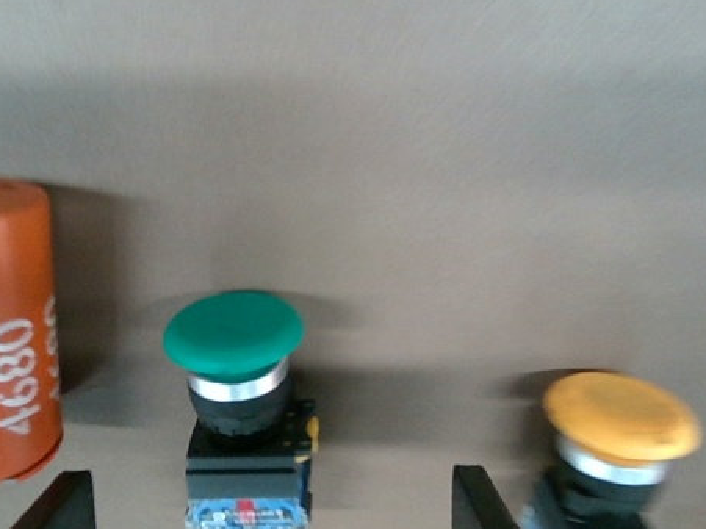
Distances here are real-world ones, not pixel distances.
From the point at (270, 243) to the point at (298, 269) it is 0.5 inches.
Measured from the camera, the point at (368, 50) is 6.3 inches away.
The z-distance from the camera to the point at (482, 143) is 6.6 inches.
